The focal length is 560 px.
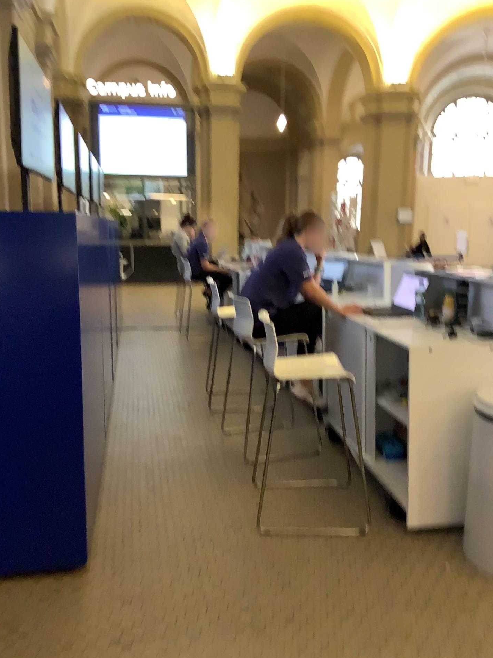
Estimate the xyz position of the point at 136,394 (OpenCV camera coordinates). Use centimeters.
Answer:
(-92, 54, 466)

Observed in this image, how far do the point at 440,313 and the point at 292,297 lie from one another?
0.90m

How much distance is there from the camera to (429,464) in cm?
257

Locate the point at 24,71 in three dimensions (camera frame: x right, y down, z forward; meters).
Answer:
(-0.92, -1.07, 2.30)

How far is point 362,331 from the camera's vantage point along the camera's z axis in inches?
125

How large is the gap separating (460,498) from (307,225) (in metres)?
1.77

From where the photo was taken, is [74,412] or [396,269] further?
[396,269]

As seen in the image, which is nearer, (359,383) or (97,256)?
(97,256)

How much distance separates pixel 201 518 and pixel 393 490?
0.97 meters

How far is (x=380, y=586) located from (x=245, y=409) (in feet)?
7.34

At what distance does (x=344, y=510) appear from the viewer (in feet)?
9.30

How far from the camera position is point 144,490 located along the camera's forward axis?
3034 millimetres

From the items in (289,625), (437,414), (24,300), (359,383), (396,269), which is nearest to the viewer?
(289,625)

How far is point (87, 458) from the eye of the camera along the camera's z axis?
320 centimetres

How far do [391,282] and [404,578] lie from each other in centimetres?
231

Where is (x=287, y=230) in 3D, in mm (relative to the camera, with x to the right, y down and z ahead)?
(250, -606, 3408)

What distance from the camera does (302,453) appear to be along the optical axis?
3565 mm

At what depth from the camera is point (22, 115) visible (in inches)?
89.4

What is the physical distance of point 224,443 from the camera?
373cm

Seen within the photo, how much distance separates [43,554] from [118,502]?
0.65 metres

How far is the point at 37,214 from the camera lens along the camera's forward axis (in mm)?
2157

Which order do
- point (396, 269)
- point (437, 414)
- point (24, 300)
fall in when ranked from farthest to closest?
point (396, 269)
point (437, 414)
point (24, 300)

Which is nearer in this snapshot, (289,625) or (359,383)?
(289,625)
